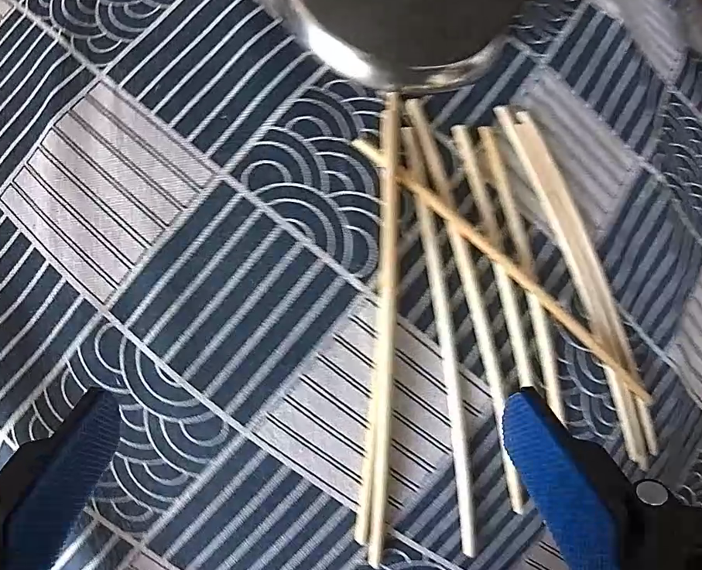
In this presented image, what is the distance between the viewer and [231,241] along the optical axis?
198 mm

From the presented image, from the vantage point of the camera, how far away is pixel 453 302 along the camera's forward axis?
216 mm

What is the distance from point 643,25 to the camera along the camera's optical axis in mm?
249

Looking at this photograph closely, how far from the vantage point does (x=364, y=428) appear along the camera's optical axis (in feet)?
0.674

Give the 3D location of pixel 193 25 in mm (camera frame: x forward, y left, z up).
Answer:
(198, 74, 126)

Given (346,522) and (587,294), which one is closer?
(346,522)

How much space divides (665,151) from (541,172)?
0.112 meters

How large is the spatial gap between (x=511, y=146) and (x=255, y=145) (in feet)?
0.422

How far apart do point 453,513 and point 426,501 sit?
1.7 centimetres

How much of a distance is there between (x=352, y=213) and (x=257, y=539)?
6.08 inches

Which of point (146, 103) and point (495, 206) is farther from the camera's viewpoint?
point (495, 206)

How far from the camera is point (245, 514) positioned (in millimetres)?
193

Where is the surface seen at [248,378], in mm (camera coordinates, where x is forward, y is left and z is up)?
(196, 43, -40)

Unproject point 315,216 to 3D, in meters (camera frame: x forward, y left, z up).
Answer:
(0.206, 0.015, 0.030)

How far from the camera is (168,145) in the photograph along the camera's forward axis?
19.4cm

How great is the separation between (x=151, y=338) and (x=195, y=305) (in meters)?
0.024

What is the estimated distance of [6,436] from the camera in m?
0.170

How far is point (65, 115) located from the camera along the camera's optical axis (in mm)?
184

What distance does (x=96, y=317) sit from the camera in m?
0.184

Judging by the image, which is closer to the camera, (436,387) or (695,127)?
(436,387)

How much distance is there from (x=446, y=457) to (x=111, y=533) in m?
0.160
